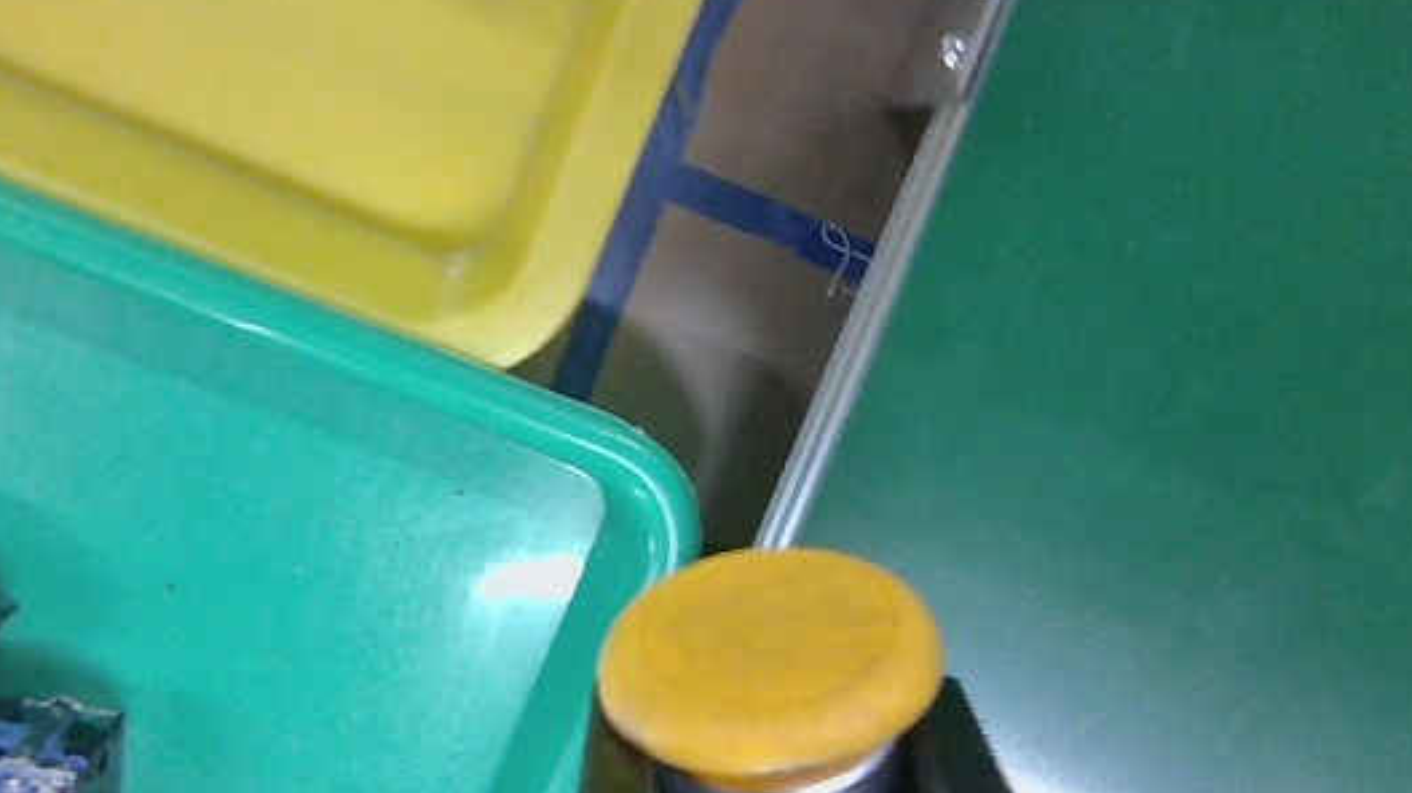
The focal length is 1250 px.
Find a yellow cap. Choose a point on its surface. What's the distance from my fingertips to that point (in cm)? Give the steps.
Where the fingertips would meet: at (774, 754), depth ≈ 16.0 cm
Yellow cap: at (764, 668), depth ≈ 13.8 cm
Forward = object depth − fingertip depth = 13.8 − 16.0 = -2.2 cm
Right of the fingertips ≈ -0.3 cm
Down from the fingertips ≈ -1.7 cm
Total distance = √(forward² + right² + down²) = √((-2.2)² + (-0.3)² + (-1.7)²) = 2.8 cm
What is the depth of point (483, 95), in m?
0.287
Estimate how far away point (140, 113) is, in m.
0.285
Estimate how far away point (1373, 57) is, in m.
0.222
